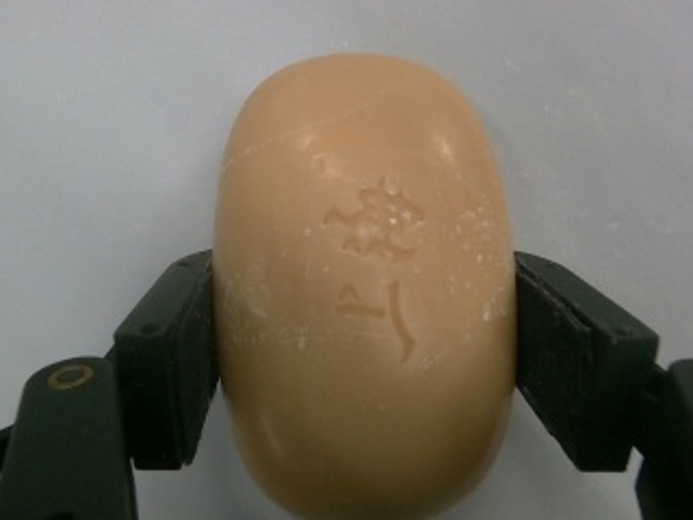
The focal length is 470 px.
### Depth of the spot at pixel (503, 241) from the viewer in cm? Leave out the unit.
8.4

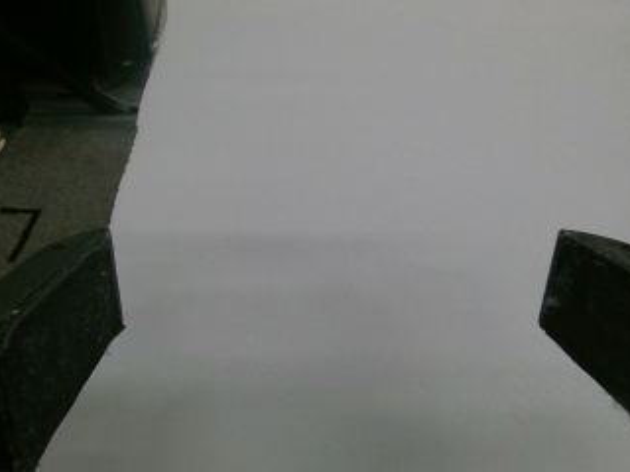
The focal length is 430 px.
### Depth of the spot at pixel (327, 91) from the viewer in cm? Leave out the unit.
27.4

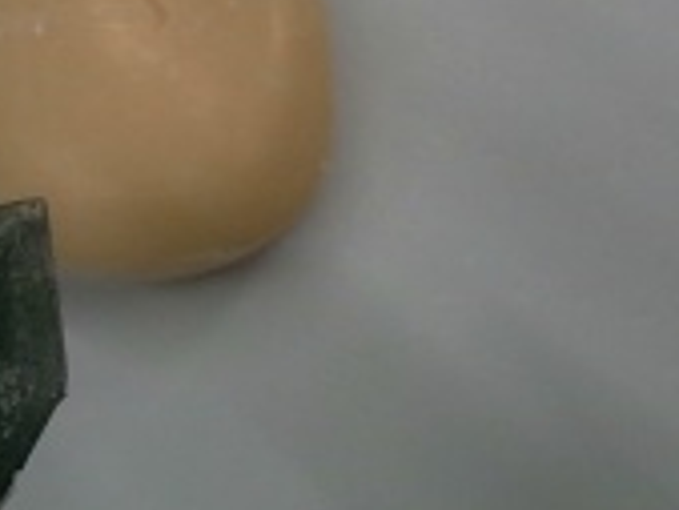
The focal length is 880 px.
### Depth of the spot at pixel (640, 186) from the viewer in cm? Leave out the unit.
14.4

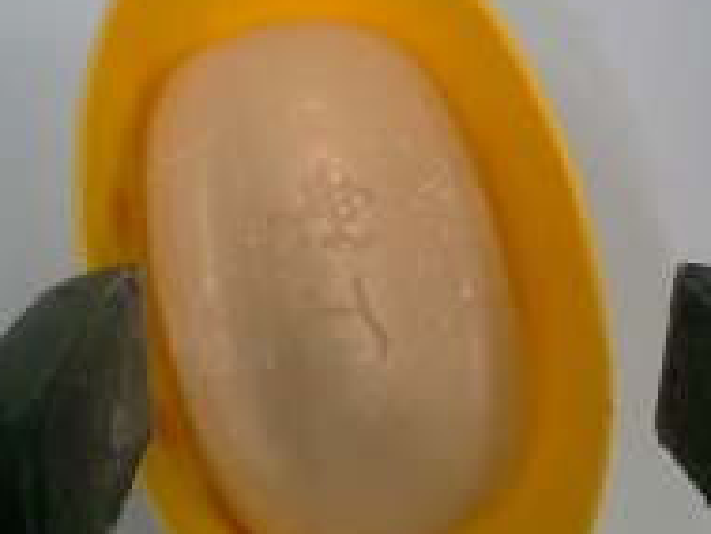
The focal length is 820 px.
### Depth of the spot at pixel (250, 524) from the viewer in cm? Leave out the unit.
12.0

